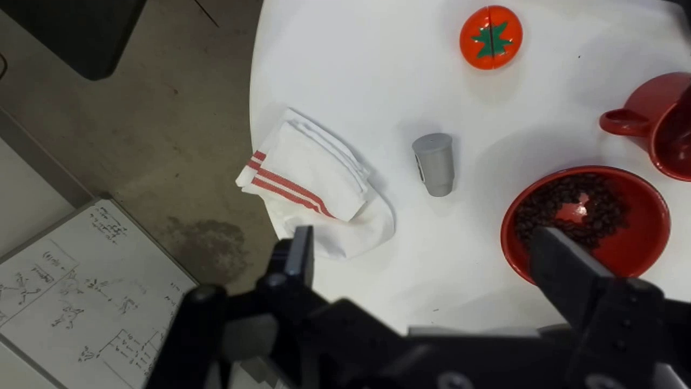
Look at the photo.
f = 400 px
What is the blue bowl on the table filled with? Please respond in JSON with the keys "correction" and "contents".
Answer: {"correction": "The bowl is red, not blue.", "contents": "small dark brown pieces resembling coffee beans"}
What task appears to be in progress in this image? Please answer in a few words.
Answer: Robotic manipulation of tabletop items
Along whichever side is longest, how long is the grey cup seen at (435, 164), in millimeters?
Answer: About 76 mm, I think.
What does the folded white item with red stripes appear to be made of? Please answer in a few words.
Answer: Cloth or fabric
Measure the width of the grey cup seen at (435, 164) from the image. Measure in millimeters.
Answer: Roughly 41 mm.
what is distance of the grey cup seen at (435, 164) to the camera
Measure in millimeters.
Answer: 452 mm.
